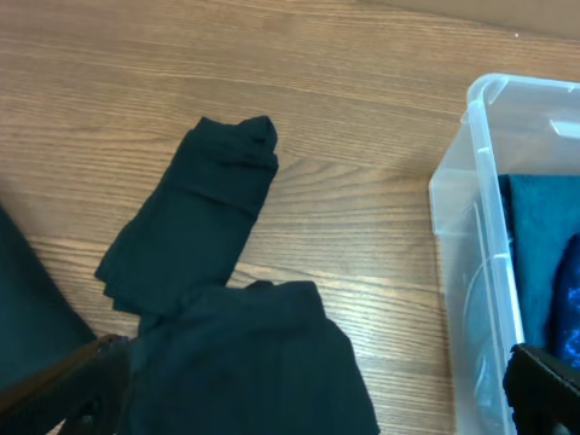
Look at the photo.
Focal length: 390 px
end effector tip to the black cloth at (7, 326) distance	29.4 cm
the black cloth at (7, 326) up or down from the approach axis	down
